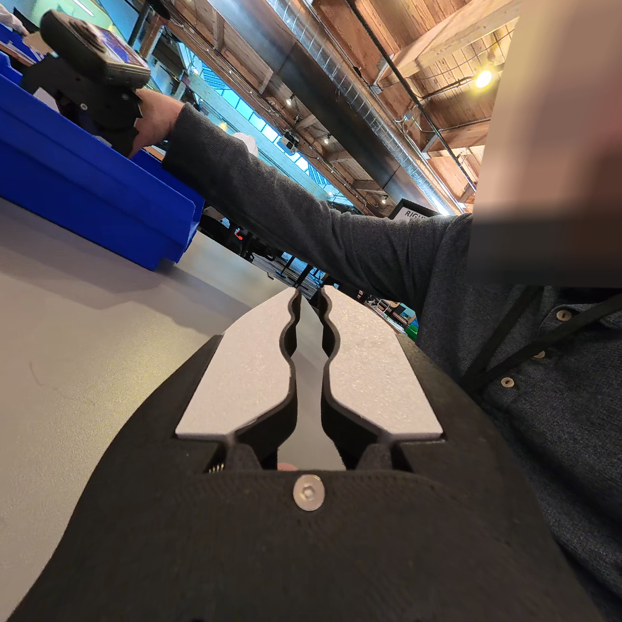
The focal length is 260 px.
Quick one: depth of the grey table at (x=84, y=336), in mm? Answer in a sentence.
The distance from the camera to the grey table at (x=84, y=336) is 182 mm.

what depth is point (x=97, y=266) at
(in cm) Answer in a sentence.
The camera sees point (x=97, y=266) at a depth of 26.0 cm.

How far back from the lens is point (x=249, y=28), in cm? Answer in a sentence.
The camera sees point (x=249, y=28) at a depth of 321.2 cm.

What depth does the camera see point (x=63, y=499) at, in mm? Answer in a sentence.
Relative to the camera, point (x=63, y=499) sits at a depth of 108 mm.

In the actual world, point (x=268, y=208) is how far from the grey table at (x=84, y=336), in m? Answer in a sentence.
From point (x=268, y=208) to the grey table at (x=84, y=336) it is 0.298 m.

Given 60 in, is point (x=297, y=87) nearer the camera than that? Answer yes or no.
No.

